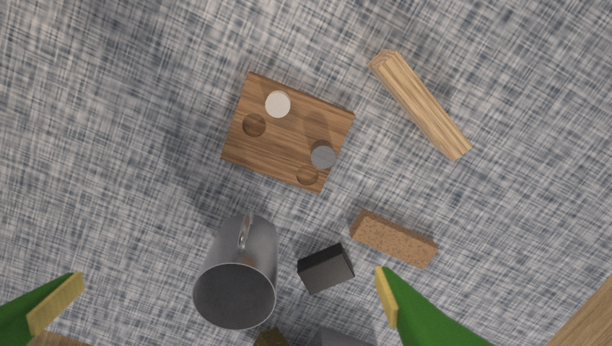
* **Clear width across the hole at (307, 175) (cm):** 2.9
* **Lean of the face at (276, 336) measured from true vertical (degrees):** 0
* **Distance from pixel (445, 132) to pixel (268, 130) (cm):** 20.5
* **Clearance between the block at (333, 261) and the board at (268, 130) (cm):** 9.0
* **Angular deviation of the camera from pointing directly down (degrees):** 21
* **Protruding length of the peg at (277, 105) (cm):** 2.0
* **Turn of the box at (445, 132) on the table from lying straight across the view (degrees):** 47
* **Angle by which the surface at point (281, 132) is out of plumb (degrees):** 90
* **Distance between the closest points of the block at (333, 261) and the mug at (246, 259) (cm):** 3.3
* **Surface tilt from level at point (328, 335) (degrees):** 90
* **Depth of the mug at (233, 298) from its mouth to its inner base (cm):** 11.5
